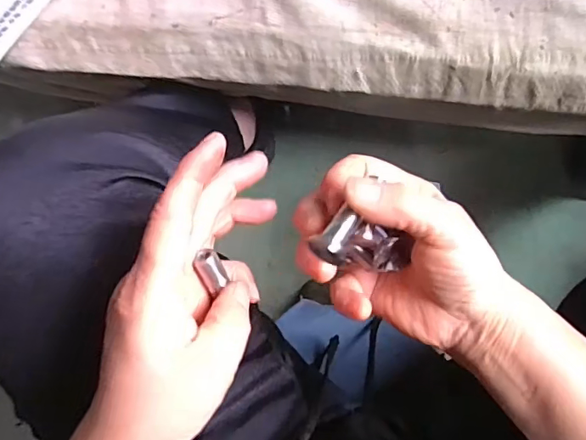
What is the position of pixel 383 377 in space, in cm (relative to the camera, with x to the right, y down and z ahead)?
(8.1, 13.6, 42.9)

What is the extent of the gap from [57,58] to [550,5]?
0.374m

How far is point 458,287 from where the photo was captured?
0.755 feet

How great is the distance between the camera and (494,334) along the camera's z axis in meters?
0.240

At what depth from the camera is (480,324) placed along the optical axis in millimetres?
240

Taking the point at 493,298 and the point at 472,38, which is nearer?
the point at 493,298

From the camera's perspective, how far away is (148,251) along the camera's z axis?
0.220 metres

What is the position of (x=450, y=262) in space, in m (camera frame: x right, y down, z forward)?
(0.075, 0.020, 0.225)

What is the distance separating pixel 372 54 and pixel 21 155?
0.228m

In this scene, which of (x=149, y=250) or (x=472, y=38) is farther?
(x=472, y=38)

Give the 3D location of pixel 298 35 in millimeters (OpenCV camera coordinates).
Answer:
(6, -133, 353)

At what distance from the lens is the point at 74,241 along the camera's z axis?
26.3cm

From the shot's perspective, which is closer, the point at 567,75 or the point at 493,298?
the point at 493,298

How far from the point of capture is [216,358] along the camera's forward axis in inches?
9.01

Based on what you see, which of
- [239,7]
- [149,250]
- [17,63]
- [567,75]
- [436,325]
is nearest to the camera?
[149,250]

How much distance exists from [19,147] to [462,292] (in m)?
0.239

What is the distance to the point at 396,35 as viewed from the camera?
34.6 cm

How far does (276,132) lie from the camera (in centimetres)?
66.5

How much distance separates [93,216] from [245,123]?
0.323 metres

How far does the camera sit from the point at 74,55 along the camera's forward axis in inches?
16.01

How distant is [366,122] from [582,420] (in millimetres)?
475

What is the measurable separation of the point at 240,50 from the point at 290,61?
1.49 inches

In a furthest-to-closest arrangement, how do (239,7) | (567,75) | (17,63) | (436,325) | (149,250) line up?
(17,63)
(239,7)
(567,75)
(436,325)
(149,250)
